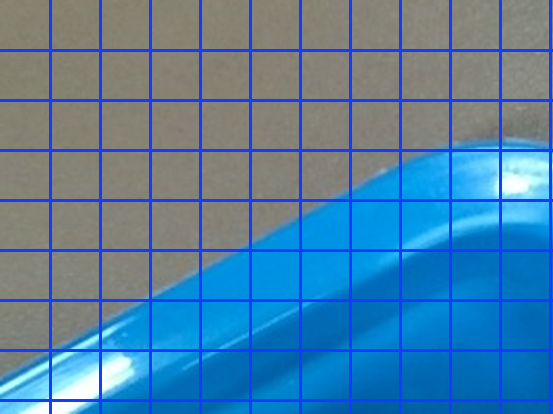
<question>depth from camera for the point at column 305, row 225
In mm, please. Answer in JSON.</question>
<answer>{"result_mm": 134}</answer>
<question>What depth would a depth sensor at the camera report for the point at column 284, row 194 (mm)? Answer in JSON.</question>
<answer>{"result_mm": 168}</answer>
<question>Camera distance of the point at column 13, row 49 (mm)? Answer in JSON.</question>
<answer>{"result_mm": 179}</answer>
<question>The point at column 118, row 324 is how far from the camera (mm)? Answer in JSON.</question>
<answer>{"result_mm": 140}</answer>
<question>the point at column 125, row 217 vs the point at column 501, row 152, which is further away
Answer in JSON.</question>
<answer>{"result": "point at column 125, row 217"}</answer>
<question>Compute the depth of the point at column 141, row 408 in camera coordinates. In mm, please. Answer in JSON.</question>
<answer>{"result_mm": 149}</answer>
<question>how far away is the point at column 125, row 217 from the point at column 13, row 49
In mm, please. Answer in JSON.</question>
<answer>{"result_mm": 40}</answer>
